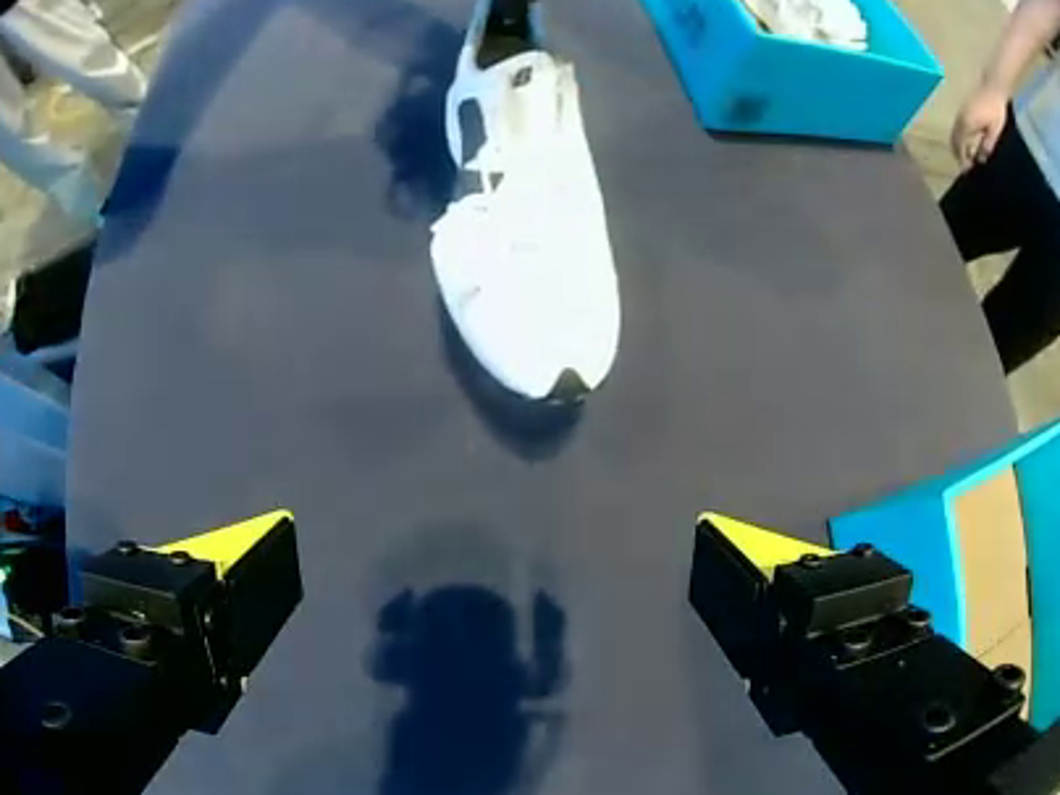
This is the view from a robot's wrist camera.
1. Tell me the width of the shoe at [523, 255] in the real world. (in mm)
102 mm
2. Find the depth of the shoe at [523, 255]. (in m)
0.310 m
